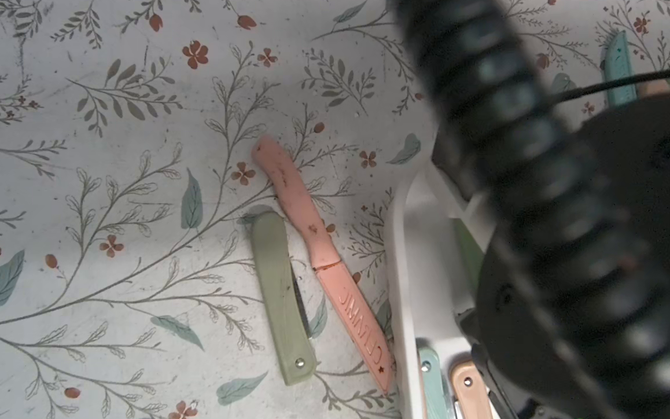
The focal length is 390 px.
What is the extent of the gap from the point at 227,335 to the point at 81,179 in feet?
0.412

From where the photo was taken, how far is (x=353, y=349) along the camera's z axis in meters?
0.248

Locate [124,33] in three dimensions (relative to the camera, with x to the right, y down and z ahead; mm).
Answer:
(-134, -105, 254)

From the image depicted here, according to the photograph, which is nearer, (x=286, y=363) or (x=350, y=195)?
(x=286, y=363)

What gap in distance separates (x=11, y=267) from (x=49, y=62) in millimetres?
118

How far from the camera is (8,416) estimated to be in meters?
0.220

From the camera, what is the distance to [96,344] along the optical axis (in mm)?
230

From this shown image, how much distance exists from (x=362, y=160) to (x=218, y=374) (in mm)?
156

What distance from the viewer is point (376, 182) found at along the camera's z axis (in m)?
0.265

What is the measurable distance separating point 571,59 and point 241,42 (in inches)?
9.73

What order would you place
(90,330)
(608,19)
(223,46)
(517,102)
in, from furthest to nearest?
(608,19), (223,46), (90,330), (517,102)

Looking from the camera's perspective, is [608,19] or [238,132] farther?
[608,19]

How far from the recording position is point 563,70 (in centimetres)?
29.4

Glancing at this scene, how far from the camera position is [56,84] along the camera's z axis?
24.5 centimetres

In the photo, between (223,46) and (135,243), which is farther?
(223,46)

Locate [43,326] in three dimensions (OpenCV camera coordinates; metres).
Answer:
(-0.167, 0.063, 0.228)

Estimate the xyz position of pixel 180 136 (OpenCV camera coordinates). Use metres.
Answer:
(-0.098, -0.043, 0.252)

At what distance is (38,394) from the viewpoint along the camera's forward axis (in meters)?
0.223

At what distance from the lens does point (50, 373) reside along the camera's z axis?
0.225 meters

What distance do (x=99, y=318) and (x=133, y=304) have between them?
0.066 feet

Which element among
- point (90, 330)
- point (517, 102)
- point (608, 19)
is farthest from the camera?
point (608, 19)

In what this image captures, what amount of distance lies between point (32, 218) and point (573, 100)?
375mm

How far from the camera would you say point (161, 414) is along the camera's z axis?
0.230m
